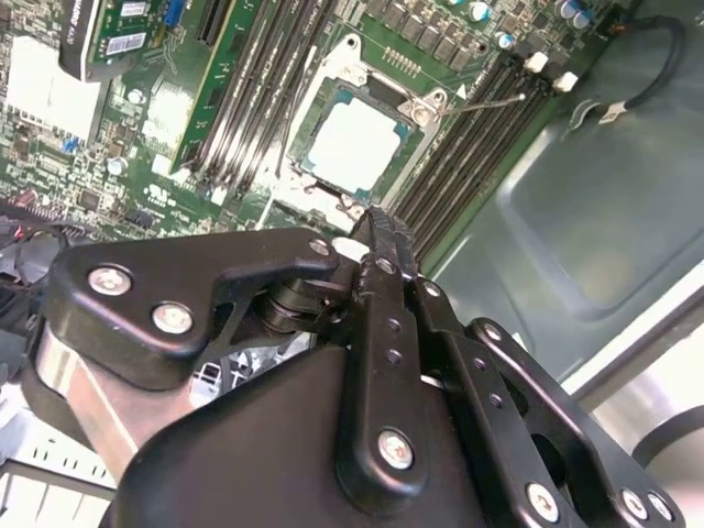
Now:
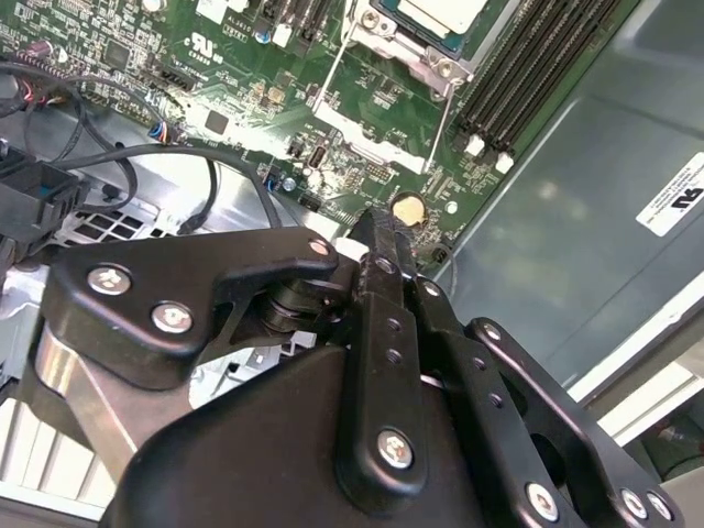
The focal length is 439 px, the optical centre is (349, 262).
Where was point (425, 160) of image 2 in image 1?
hidden
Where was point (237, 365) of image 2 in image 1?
hidden
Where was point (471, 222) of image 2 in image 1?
hidden
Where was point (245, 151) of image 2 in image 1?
hidden
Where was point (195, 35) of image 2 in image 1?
[152, 186]
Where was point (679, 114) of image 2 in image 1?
[516, 289]
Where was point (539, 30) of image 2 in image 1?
[435, 182]
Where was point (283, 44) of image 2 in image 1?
[220, 203]
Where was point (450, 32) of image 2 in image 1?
[358, 189]
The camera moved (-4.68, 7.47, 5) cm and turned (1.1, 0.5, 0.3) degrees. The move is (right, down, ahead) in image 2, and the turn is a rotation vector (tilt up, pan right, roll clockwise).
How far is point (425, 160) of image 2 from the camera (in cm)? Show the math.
In image 1: hidden, so can't triangulate
Depth by eye ≈ 25.7 cm
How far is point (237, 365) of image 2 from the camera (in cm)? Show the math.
In image 1: hidden, so can't triangulate
Depth by eye ≈ 23.5 cm
